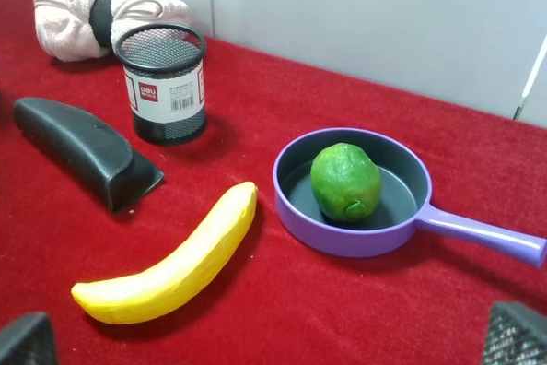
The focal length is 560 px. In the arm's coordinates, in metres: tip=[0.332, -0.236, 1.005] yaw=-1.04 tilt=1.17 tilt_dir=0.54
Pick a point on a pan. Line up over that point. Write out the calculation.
Pan: pixel (300, 218)
Going straight down, the gripper lands: below the picture
Gap right in the picture ≈ 0.045 m
Gap up in the picture ≈ 0.270 m
Picture right, in the arm's axes = (cos(yaw), sin(yaw)) = (cos(-1.04), sin(-1.04)) = (0.506, -0.862)
Picture up, in the arm's axes = (-sin(yaw), cos(yaw)) = (0.862, 0.506)
Move = gap right · picture right + gap up · picture up = 0.045 · (0.506, -0.862) + 0.270 · (0.862, 0.506) = (0.256, 0.098) m
Goal = tip + move = (0.332, -0.236) + (0.256, 0.098) = (0.588, -0.138) m
Length of the move = √(0.256² + 0.098²) = 0.274 m
Lined up already (within 0.02 m)? 0.274 ≥ 0.02, so no
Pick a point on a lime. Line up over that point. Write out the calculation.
Lime: pixel (346, 181)
Going straight down, the gripper lands: below the picture
Gap right in the picture ≈ 0.085 m
Gap up in the picture ≈ 0.290 m
Picture right, in the arm's axes = (cos(yaw), sin(yaw)) = (cos(-1.04), sin(-1.04)) = (0.506, -0.862)
Picture up, in the arm's axes = (-sin(yaw), cos(yaw)) = (0.862, 0.506)
Move = gap right · picture right + gap up · picture up = 0.085 · (0.506, -0.862) + 0.290 · (0.862, 0.506) = (0.293, 0.073) m
Goal = tip + move = (0.332, -0.236) + (0.293, 0.073) = (0.625, -0.163) m
Length of the move = √(0.293² + 0.073²) = 0.302 m
Lined up already (within 0.02 m)? 0.302 ≥ 0.02, so no
